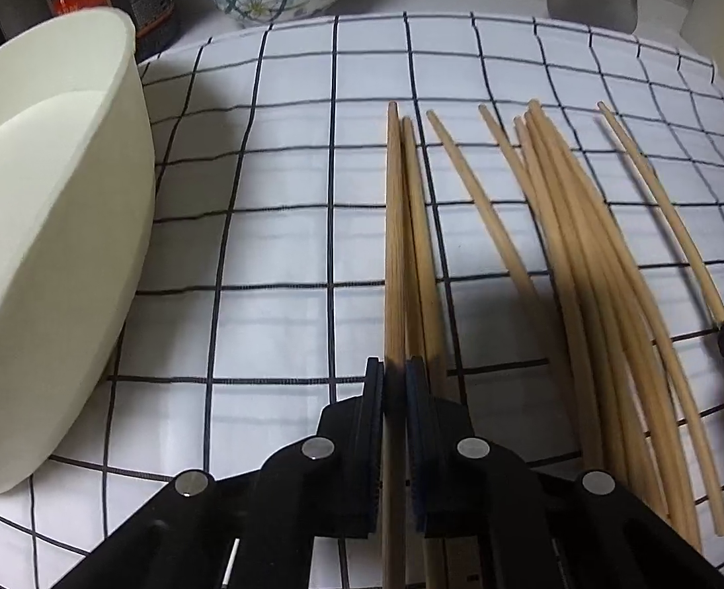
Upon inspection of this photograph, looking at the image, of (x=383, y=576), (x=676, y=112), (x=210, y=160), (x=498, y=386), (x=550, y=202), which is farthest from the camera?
(x=676, y=112)

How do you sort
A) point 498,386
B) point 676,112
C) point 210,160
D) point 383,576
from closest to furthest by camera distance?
point 383,576
point 498,386
point 210,160
point 676,112

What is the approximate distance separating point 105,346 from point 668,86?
39.4cm

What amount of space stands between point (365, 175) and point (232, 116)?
0.09 metres

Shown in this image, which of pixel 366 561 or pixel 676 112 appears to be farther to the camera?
pixel 676 112

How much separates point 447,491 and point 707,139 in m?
0.32

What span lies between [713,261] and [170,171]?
1.002ft

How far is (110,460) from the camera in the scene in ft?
0.42

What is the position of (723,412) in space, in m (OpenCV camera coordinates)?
(0.168, 0.061, 0.129)

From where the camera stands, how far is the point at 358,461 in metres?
0.08

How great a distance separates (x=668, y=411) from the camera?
0.13 m

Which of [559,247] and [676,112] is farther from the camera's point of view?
[676,112]

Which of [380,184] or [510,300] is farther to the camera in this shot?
[380,184]

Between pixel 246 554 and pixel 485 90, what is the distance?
0.25 m

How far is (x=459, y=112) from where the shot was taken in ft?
0.69

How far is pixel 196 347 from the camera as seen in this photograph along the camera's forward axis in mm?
152

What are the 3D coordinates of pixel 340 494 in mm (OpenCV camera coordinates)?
(-5, 39, 73)

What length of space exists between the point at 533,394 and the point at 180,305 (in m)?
0.15

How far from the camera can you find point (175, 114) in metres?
0.21

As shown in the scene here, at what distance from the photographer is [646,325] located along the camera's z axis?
14.9 centimetres

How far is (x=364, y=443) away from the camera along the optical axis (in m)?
0.08

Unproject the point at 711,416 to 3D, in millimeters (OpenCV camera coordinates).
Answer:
(158, 61, 129)

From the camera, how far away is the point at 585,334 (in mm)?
144
